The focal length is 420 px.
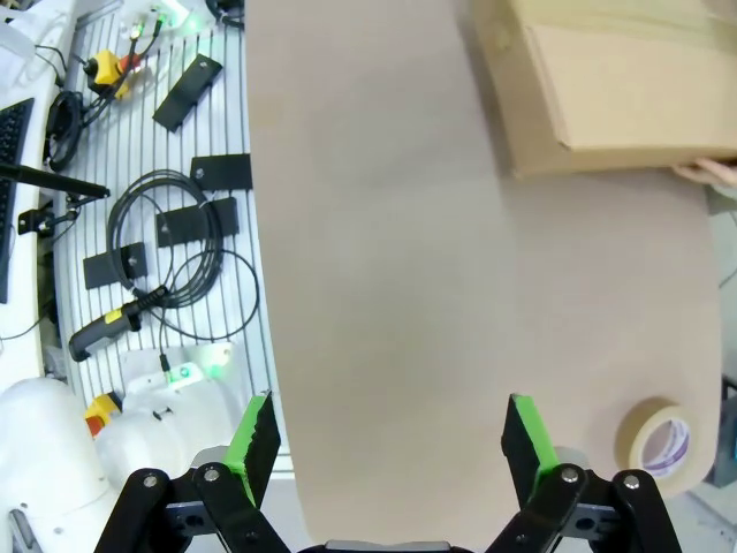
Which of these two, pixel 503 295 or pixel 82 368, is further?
pixel 82 368

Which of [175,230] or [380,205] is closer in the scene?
[380,205]

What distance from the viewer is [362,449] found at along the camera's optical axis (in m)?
0.48

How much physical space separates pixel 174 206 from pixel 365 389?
452 millimetres

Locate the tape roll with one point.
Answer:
(660, 446)

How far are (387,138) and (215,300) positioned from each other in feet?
1.24

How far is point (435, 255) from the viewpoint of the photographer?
0.47m

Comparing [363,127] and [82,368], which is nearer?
[363,127]

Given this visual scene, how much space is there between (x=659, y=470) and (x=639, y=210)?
1.085 ft

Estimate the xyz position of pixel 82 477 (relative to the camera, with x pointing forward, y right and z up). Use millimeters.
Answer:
(298, -270, -180)

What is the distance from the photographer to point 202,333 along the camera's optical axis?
0.65 m

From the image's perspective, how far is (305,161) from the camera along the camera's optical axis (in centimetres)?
48.3

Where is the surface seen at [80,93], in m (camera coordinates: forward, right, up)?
(0.660, -0.605, 0.402)

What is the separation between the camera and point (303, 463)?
484 mm

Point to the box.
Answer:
[622, 91]

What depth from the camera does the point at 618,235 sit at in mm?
444

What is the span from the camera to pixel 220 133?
65.0 cm

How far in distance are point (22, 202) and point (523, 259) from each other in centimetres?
90.8

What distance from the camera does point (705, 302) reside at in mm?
428
